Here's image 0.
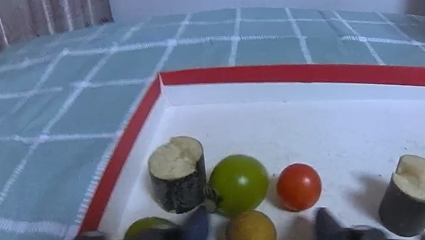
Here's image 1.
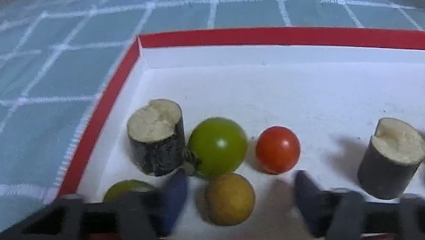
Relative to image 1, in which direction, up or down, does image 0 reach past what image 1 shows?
up
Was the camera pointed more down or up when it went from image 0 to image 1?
down
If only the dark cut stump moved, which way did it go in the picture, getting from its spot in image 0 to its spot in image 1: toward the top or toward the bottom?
toward the top
